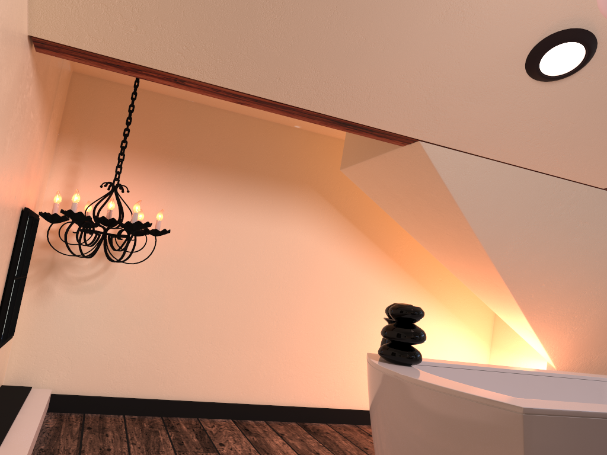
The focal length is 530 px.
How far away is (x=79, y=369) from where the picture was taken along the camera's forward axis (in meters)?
2.98

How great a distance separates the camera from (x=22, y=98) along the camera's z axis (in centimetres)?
185

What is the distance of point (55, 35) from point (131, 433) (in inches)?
77.0

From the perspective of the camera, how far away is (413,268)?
3770 mm

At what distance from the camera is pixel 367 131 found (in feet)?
7.29

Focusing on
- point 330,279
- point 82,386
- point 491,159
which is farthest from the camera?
point 330,279

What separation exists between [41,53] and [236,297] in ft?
5.78

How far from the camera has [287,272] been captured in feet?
11.2

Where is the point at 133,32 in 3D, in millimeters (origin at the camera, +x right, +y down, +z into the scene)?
(-564, -716, 1744)

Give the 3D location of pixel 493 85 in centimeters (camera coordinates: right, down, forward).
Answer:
(73, -63, 201)

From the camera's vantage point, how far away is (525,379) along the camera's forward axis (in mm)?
2167

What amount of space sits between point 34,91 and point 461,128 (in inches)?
67.6

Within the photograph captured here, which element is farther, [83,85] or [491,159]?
[83,85]

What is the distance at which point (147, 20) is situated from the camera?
1.71 meters

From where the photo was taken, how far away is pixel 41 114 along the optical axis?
2295 mm

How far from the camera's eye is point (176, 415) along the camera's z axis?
316 centimetres

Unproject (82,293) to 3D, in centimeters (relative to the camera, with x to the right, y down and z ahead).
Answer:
(-125, 26, 298)

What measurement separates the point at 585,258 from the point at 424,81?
1.58m

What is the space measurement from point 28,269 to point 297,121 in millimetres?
1783

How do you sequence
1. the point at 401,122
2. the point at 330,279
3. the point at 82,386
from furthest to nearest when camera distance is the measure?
the point at 330,279
the point at 82,386
the point at 401,122

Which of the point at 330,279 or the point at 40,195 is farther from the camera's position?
the point at 330,279

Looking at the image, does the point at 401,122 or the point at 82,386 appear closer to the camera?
the point at 401,122

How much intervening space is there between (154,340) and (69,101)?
1468 millimetres
